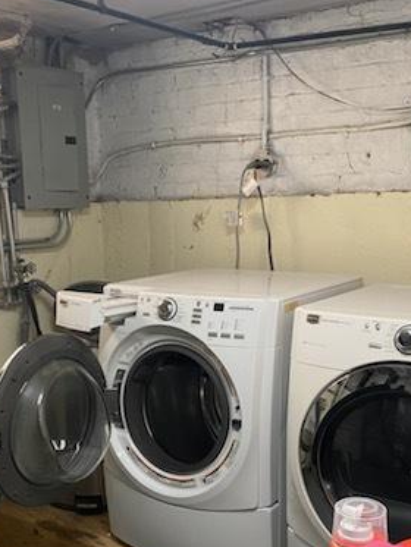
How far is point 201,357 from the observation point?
2141 mm

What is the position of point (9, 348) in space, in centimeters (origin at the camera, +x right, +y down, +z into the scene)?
(-84, 32, 290)

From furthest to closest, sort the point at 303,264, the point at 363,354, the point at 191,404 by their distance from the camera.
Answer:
the point at 303,264, the point at 191,404, the point at 363,354

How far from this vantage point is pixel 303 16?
2.79 meters

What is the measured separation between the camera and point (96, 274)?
3360 millimetres

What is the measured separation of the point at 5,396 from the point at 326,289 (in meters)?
1.09

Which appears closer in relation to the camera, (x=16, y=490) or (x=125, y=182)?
(x=16, y=490)

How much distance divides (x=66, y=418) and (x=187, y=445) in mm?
423

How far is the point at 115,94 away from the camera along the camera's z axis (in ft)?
10.9

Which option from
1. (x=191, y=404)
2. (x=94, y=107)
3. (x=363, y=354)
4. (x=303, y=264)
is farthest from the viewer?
(x=94, y=107)

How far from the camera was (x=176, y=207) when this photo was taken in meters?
3.16

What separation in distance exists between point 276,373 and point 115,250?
5.02 ft

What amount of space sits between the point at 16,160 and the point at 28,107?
0.22 metres

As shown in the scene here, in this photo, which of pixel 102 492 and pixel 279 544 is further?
pixel 102 492

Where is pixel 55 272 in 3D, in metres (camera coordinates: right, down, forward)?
(-0.69, -0.01, 3.13)

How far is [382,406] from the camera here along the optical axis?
180 cm

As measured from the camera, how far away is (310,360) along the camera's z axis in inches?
74.1

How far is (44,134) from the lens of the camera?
2926 mm

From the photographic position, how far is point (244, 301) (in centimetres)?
207

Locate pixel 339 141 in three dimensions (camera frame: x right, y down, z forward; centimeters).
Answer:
(51, -50, 274)

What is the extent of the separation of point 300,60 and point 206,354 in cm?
133

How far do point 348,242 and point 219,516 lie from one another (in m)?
1.20
